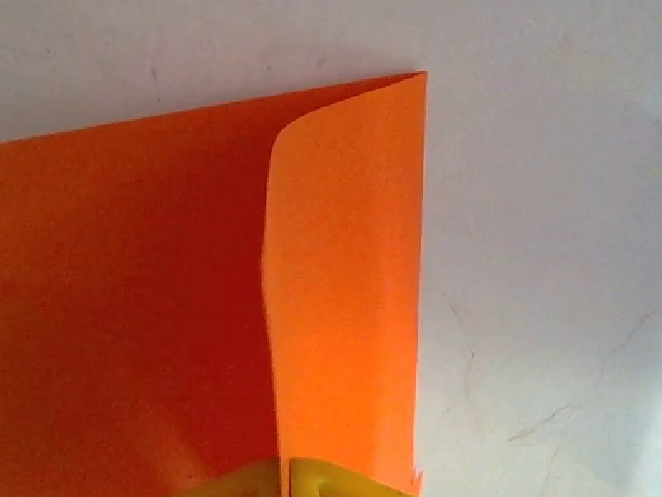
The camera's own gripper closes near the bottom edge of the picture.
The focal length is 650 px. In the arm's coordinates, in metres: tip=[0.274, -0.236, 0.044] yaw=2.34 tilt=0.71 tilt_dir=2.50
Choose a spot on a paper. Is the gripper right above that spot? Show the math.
Paper: pixel (73, 276)
Going straight down, the gripper lands at: (194, 417)
Gap right in the picture ≈ -0.017 m
Gap up in the picture ≈ 0.030 m
Picture right, in the arm's axes = (cos(yaw), sin(yaw)) = (cos(2.34), sin(2.34)) = (-0.696, 0.718)
Picture up, in the arm's axes = (-sin(yaw), cos(yaw)) = (-0.718, -0.696)
Move = gap right × picture right + gap up × picture up = -0.017 × (-0.696, 0.718) + 0.030 × (-0.718, -0.696) = (-0.010, -0.033) m
Goal = tip + move = (0.274, -0.236) + (-0.010, -0.033) = (0.264, -0.269) m
Distance to move = √((-0.010)² + (-0.033)²) = 0.034 m
Lined up (within 0.02 m)? 0.034 ≥ 0.02, so no
